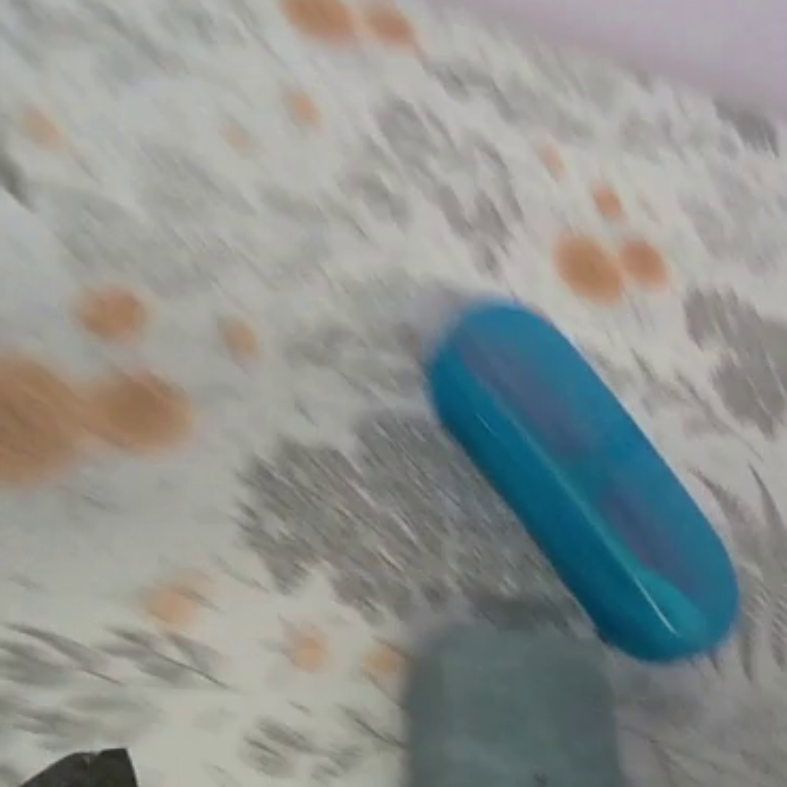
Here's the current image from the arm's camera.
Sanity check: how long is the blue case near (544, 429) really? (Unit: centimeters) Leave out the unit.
15.5
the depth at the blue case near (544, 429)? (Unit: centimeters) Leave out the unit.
34.9
